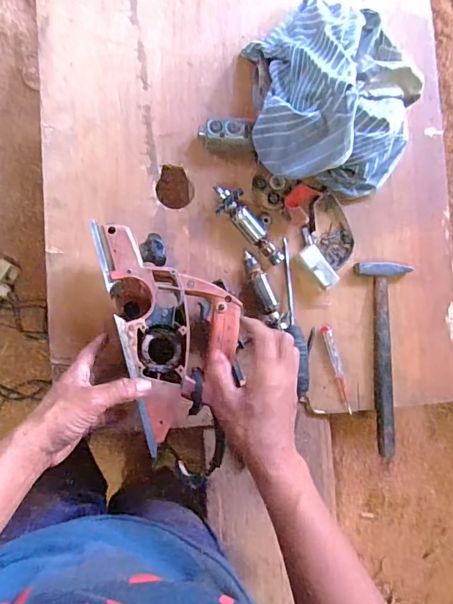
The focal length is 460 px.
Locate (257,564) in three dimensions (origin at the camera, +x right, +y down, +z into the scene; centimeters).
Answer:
(4.6, 38.4, 67.0)

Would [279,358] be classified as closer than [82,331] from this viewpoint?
Yes

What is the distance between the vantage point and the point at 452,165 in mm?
782

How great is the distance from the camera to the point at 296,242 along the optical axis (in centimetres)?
70.3

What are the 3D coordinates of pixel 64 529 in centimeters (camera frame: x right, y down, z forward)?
(-19.2, 26.9, 53.8)

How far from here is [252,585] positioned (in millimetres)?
664

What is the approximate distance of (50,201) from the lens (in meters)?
0.644

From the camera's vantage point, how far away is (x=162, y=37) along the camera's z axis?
694mm

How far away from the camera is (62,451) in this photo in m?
0.479

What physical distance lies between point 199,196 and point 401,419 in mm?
536

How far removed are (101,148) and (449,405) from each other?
737 mm

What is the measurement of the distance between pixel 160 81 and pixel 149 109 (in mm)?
48

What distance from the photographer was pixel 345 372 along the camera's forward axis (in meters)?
0.709

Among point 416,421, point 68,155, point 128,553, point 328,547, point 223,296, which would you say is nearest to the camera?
point 328,547

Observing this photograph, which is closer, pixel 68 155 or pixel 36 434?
pixel 36 434

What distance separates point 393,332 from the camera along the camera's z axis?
734 millimetres

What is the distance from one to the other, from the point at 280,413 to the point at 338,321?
274 mm

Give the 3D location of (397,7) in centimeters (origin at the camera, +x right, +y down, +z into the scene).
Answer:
(28.5, -49.1, 76.0)

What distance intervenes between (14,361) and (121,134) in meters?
0.886

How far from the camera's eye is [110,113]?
67.7cm

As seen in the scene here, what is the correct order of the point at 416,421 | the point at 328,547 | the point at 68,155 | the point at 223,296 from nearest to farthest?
the point at 328,547, the point at 223,296, the point at 68,155, the point at 416,421

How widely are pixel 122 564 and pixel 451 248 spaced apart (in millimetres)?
654

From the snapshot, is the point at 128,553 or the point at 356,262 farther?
the point at 356,262
